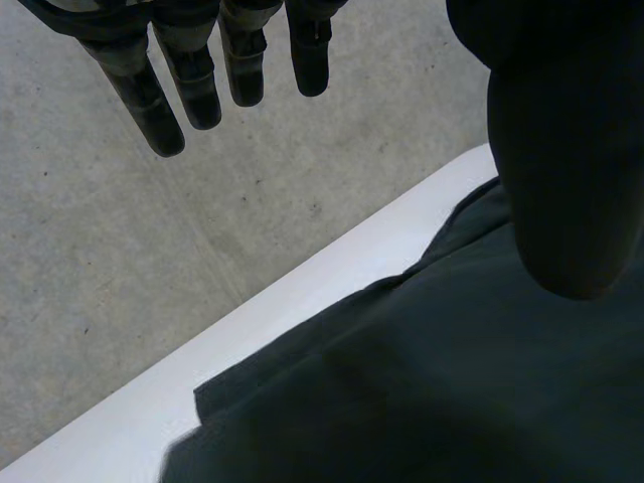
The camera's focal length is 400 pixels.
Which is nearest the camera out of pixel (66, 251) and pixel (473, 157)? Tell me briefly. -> Pixel (66, 251) is closest.
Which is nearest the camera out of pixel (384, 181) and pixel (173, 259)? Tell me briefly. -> Pixel (173, 259) is closest.
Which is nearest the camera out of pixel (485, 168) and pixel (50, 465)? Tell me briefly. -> Pixel (50, 465) is closest.
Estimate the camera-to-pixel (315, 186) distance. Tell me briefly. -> 75.0 centimetres, roughly.
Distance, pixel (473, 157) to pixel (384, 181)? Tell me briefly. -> Close to 19.4 centimetres.
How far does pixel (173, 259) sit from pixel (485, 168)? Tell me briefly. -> About 55.2 centimetres.
